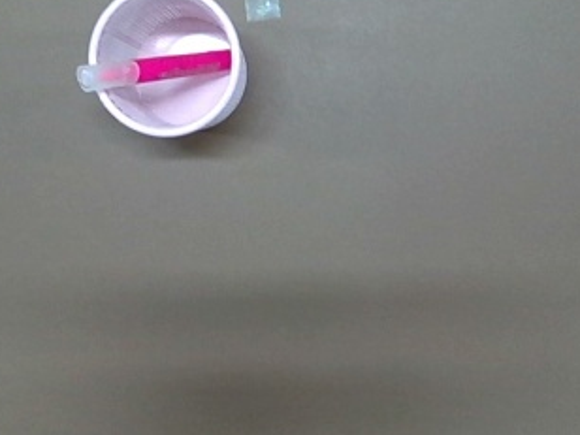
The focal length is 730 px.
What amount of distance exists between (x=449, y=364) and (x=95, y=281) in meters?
0.27

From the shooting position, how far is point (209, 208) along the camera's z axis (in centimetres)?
52.6

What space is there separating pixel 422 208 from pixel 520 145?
0.08 m

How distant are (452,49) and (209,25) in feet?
0.55

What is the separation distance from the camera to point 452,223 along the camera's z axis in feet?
1.73

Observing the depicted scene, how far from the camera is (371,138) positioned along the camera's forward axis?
517mm

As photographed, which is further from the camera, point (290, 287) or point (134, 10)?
point (290, 287)

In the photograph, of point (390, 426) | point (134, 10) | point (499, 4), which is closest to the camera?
point (134, 10)

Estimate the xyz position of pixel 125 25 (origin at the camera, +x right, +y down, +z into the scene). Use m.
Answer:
(-0.102, -0.119, 0.450)

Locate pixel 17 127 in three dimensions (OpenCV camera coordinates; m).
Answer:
(-0.195, -0.065, 0.519)

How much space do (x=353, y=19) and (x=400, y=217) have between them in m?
0.14

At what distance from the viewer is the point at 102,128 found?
0.52 metres

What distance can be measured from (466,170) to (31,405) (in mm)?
368

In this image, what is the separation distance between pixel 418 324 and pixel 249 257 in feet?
0.44

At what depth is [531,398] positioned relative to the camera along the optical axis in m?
0.54

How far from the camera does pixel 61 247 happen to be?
1.747 ft

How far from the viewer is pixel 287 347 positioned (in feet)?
1.77

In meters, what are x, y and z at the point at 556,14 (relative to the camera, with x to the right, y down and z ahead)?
(0.183, -0.140, 0.504)

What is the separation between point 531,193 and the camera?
0.52 metres

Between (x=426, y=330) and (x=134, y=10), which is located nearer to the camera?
(x=134, y=10)

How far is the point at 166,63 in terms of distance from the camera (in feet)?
1.54

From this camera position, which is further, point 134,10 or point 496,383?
point 496,383

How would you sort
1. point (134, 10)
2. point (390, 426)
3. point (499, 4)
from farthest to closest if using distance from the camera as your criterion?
1. point (390, 426)
2. point (499, 4)
3. point (134, 10)
